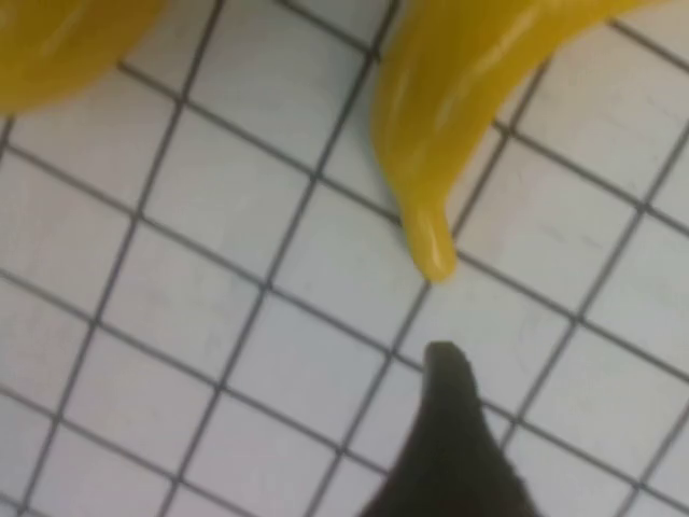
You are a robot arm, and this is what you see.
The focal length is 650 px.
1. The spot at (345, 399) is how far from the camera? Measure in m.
0.236m
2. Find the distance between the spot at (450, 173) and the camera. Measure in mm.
188mm
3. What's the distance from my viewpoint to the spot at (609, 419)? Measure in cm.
23.1cm
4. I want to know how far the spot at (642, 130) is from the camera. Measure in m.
0.210m
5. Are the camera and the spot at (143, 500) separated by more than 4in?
yes
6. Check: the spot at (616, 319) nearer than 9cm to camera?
no
